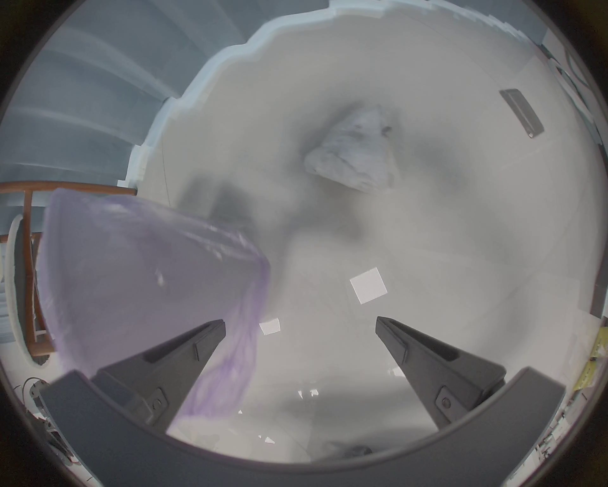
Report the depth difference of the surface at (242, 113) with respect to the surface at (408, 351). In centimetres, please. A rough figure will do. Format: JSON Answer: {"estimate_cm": 20}
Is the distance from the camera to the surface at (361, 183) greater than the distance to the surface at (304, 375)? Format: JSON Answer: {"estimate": false}
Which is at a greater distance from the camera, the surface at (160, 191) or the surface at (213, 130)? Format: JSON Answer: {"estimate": "surface at (160, 191)"}
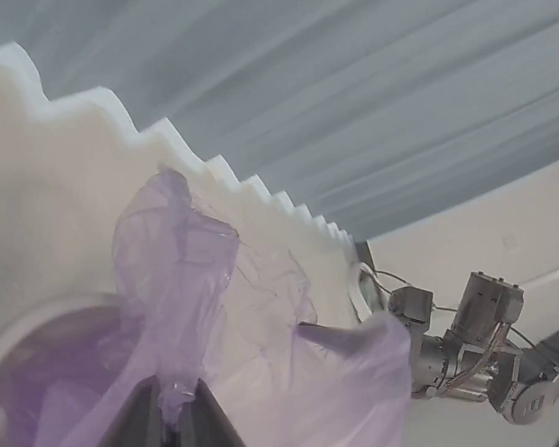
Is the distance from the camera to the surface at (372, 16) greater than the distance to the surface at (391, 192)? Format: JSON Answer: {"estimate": false}
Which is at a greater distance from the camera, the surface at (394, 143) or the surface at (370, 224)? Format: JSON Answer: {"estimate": "surface at (370, 224)"}
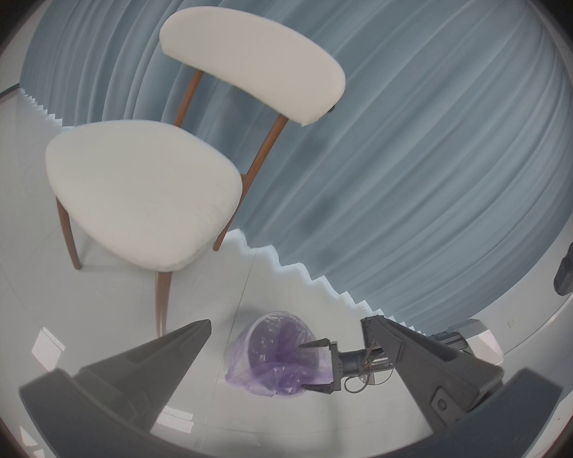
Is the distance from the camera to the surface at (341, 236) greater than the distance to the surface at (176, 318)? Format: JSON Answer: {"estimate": true}
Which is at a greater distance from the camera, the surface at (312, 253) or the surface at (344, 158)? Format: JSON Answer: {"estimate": "surface at (312, 253)"}
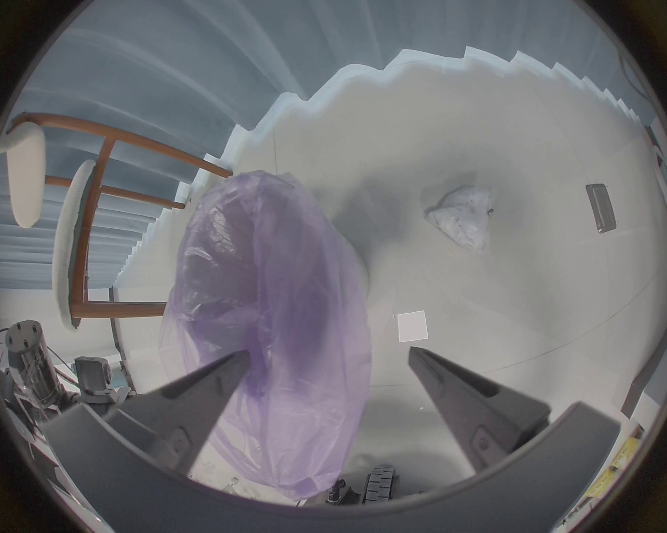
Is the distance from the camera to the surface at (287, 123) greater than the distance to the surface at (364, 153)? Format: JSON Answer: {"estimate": true}
